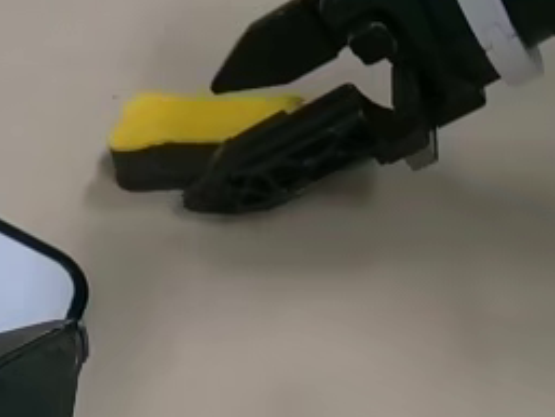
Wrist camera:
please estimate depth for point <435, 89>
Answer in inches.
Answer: 10.3 inches
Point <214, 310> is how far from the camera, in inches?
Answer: 10.5 inches
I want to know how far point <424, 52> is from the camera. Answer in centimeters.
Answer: 25.2 centimeters
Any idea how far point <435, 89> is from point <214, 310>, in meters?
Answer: 0.095 meters
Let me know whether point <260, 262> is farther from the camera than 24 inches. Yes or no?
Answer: no
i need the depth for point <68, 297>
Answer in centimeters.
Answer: 26.2 centimeters
